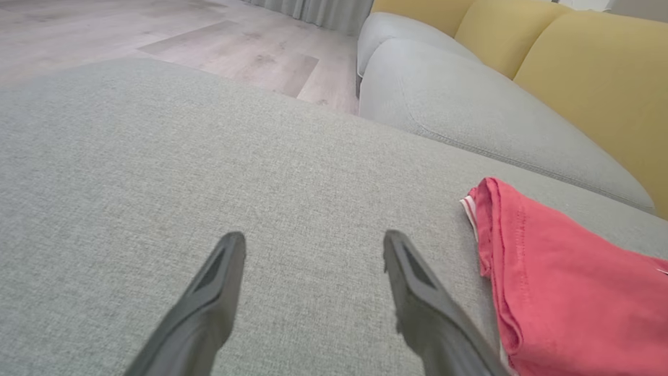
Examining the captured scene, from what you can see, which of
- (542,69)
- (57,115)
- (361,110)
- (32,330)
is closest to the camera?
(32,330)

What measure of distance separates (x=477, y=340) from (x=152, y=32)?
211.4cm

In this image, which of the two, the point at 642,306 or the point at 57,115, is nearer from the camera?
the point at 642,306

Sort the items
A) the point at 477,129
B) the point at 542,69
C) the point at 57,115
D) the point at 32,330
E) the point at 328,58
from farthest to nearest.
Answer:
the point at 328,58 → the point at 542,69 → the point at 477,129 → the point at 57,115 → the point at 32,330

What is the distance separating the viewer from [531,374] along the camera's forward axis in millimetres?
174

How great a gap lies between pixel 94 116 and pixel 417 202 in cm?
26.8

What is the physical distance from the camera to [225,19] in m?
2.518

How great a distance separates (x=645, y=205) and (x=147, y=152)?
2.833 feet

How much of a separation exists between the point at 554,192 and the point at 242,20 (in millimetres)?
2738

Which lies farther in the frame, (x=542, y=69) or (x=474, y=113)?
(x=542, y=69)

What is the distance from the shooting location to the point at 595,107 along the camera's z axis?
1038 millimetres

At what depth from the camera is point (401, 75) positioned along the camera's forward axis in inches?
37.81

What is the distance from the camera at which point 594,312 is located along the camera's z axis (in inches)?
7.82

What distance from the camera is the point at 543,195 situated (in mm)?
388

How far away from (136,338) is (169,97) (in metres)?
0.258

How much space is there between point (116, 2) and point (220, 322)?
8.678 feet

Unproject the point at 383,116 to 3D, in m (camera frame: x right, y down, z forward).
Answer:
(0.111, -0.162, 0.820)

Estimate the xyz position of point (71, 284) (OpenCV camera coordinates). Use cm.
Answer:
(-12.2, 4.5, 15.1)

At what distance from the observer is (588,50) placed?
1.170m

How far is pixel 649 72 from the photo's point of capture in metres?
0.901

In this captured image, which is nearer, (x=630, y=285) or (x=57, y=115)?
(x=630, y=285)

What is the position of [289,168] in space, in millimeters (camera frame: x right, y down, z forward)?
(-35, -16, 279)

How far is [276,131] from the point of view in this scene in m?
0.330
